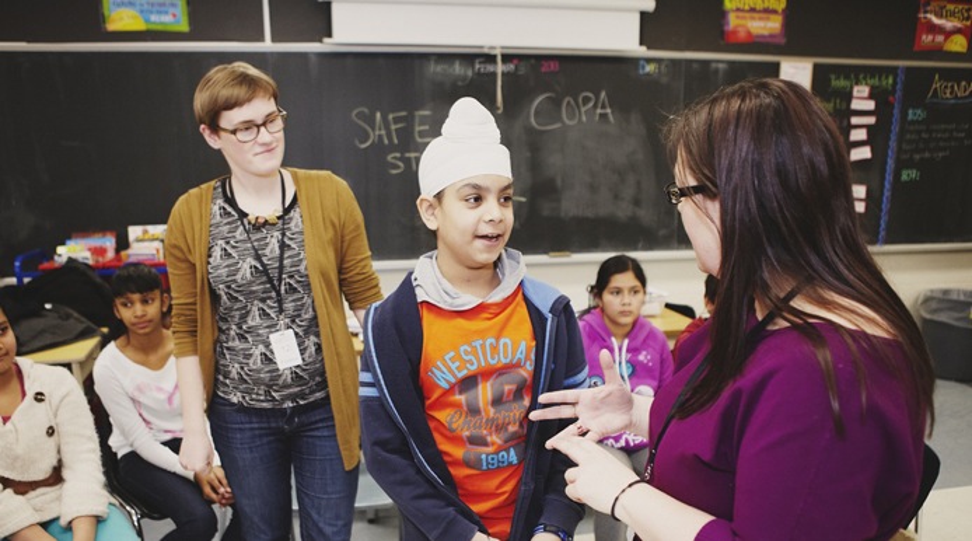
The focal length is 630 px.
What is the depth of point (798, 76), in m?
4.012
